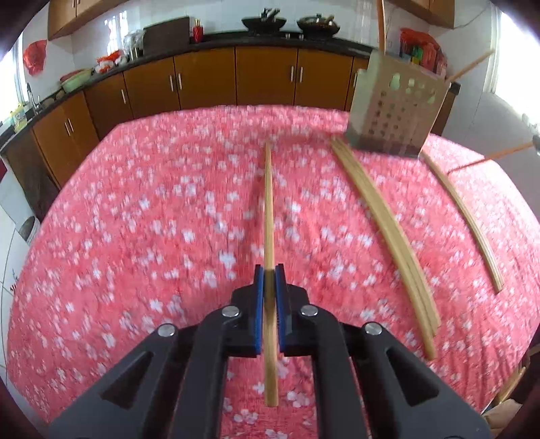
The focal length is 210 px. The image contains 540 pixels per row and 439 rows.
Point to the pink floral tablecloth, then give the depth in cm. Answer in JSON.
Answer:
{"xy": [135, 236], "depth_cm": 15.4}

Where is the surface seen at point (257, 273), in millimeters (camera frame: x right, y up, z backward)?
(-7, -28, -110)

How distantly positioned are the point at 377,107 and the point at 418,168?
117 millimetres

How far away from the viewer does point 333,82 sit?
1109 mm

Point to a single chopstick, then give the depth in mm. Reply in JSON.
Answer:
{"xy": [268, 203], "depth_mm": 165}

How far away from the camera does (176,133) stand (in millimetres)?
275

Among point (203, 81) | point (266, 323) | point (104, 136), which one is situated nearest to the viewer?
point (266, 323)

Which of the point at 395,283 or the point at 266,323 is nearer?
the point at 266,323

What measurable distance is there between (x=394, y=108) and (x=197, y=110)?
0.329 m

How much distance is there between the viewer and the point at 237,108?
0.338m

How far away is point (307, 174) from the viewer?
0.704 ft

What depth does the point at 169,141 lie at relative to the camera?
0.853ft

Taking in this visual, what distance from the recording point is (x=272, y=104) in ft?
4.020

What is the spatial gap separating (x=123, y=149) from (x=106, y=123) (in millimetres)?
1426

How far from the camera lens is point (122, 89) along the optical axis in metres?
0.921

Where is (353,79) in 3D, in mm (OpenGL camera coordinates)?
(575, 958, -1085)

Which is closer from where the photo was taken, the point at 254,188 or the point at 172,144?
the point at 254,188

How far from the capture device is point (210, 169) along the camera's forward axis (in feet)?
0.706

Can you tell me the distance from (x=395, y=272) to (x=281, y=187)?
13.0cm
